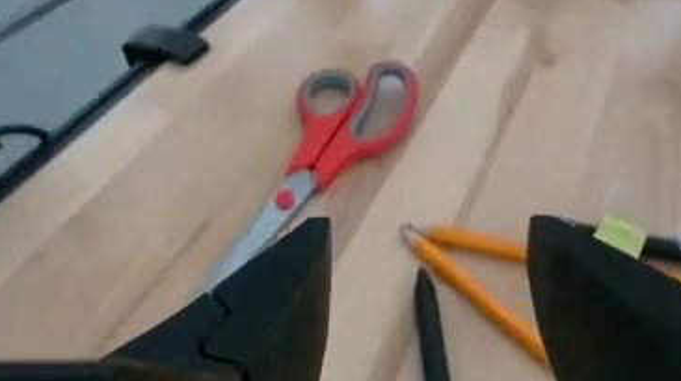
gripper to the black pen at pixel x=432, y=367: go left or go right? Right
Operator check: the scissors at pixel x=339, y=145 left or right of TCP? Left
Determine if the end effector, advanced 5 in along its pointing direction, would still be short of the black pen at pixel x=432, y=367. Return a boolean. False
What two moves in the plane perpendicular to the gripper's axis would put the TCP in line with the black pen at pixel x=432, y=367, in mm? 14 mm right, 110 mm down
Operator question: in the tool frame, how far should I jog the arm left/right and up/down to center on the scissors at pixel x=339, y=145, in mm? 27 mm left, 61 mm down
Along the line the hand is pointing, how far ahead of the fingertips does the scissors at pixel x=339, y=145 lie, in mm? Around 205 mm
